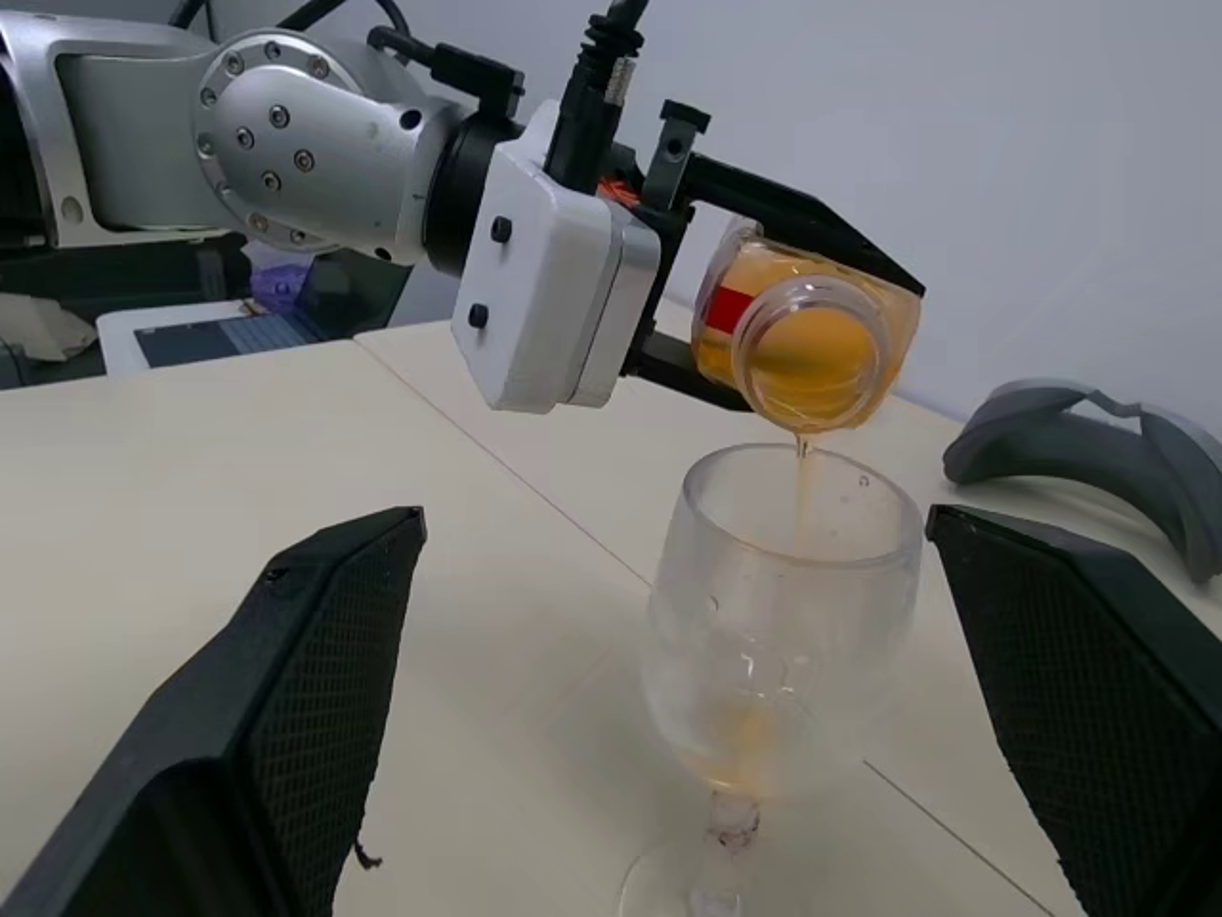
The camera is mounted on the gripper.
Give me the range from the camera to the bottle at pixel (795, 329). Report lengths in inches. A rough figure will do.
About 7 inches from the camera.
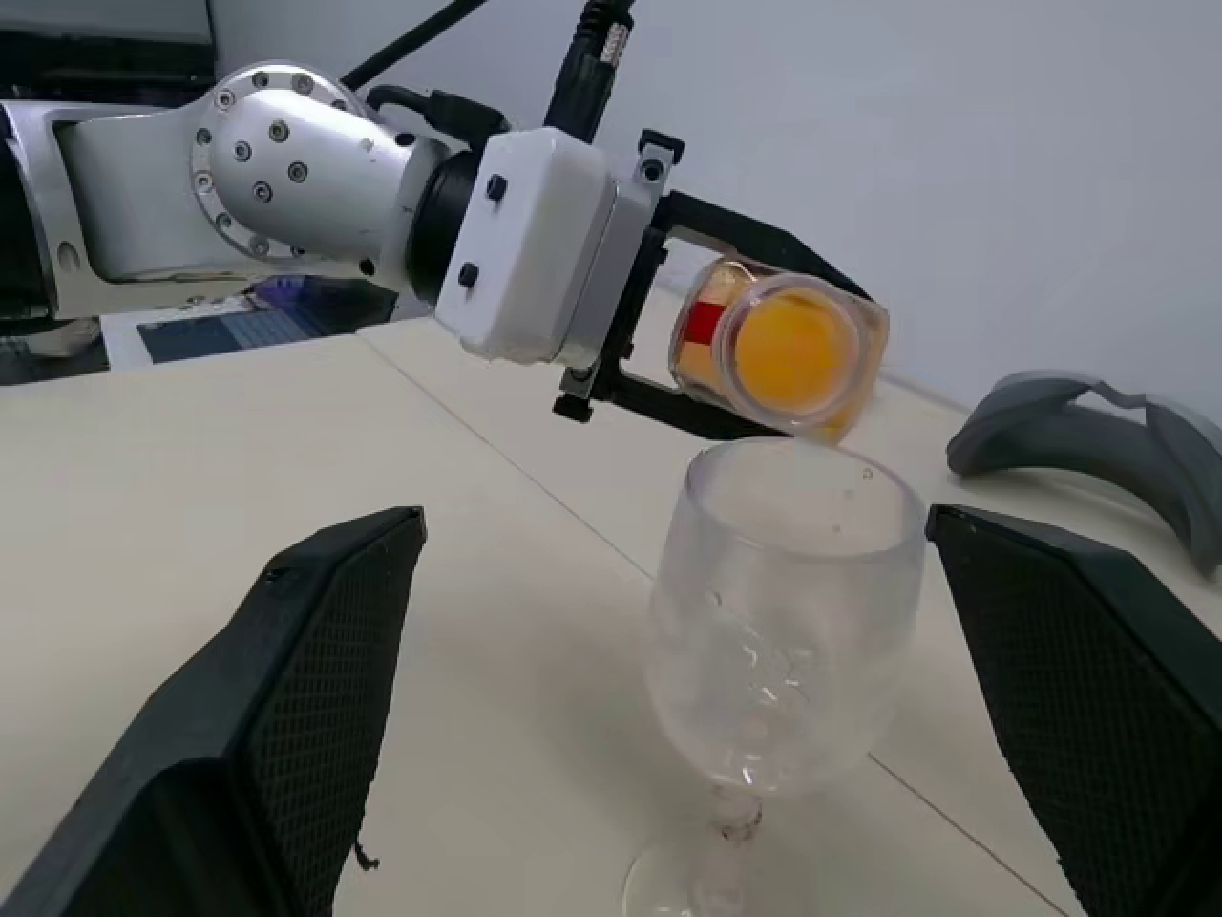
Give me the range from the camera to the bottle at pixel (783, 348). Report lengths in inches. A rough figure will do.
About 7 inches from the camera.
